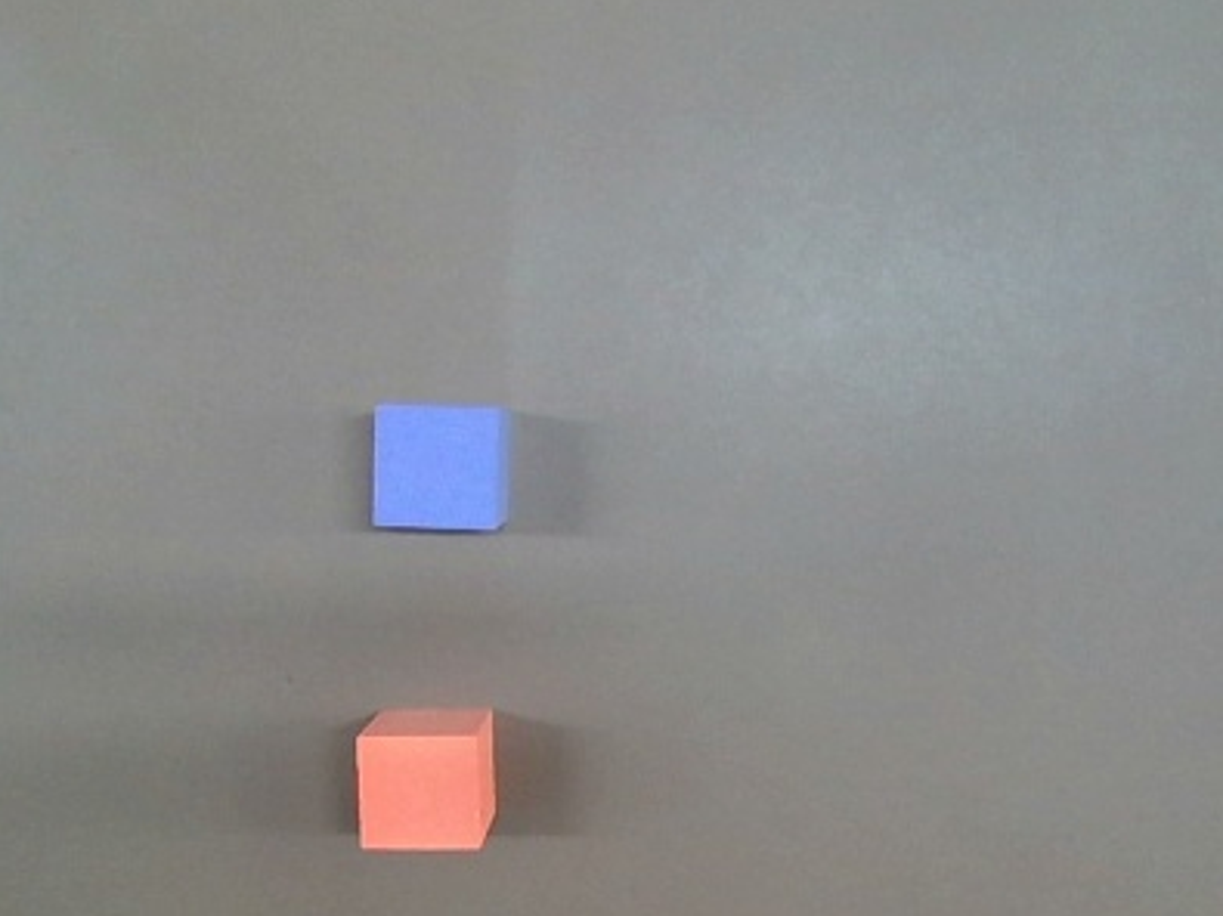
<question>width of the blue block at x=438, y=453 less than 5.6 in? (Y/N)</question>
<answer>Y.</answer>
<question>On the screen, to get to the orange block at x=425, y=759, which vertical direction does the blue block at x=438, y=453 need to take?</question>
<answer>Down.</answer>
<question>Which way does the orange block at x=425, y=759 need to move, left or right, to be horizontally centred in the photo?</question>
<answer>Right.</answer>
